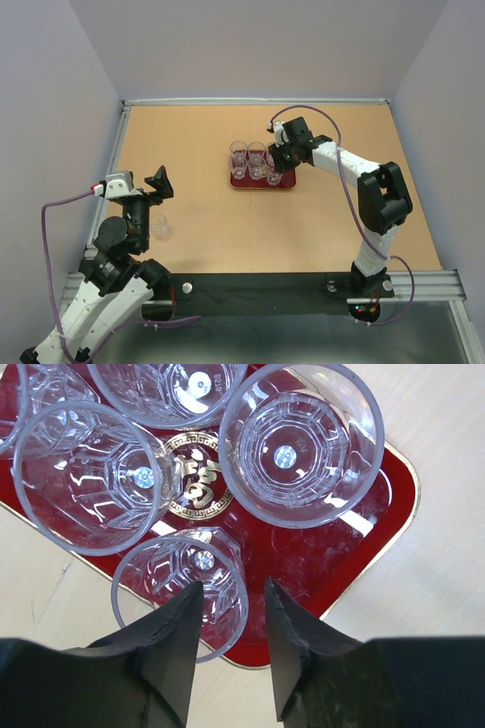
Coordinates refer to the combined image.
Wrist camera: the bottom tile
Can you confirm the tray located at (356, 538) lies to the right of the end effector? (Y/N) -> Y
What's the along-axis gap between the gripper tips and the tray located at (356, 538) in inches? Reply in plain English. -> The tray located at (356, 538): 1.8 inches.
